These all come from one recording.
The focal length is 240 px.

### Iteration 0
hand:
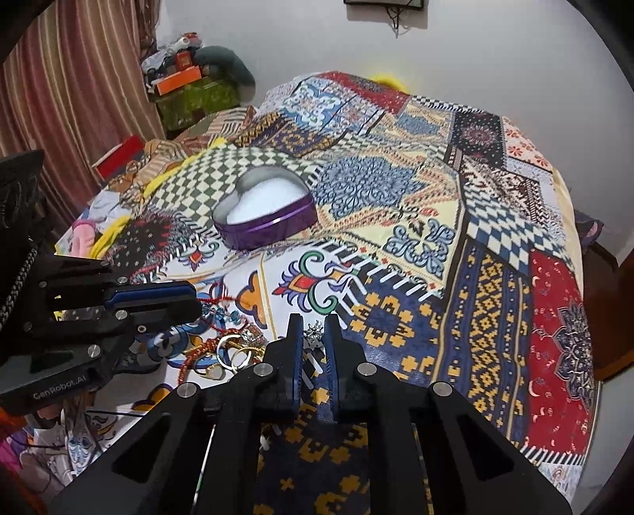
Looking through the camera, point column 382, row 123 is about 48 centimeters away.
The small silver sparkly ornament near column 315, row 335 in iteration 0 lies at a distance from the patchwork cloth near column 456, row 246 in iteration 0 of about 14 centimeters.

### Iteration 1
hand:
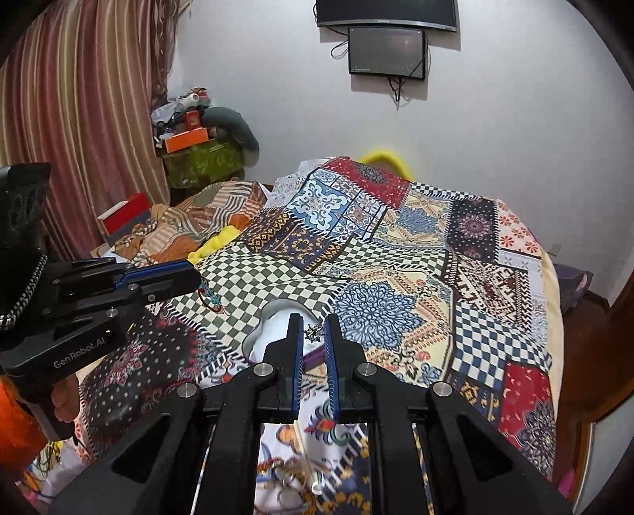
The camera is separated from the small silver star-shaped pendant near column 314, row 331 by 29 centimeters.
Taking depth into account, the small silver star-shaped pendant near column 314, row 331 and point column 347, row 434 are 13 centimeters apart.

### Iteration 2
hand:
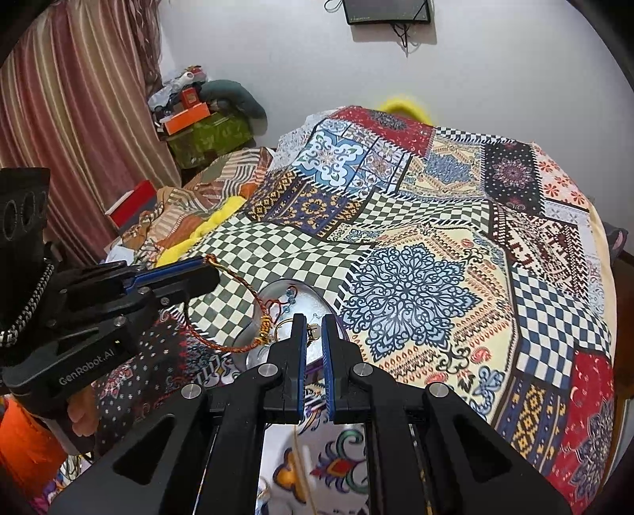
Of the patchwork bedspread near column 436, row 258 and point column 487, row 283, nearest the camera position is point column 487, row 283.
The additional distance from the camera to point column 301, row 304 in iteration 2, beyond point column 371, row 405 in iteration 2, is 17 centimeters.
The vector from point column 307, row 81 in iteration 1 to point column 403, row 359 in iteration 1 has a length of 149 centimeters.
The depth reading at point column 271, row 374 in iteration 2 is 8 centimeters.
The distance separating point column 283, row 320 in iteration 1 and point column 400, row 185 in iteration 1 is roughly 59 centimeters.
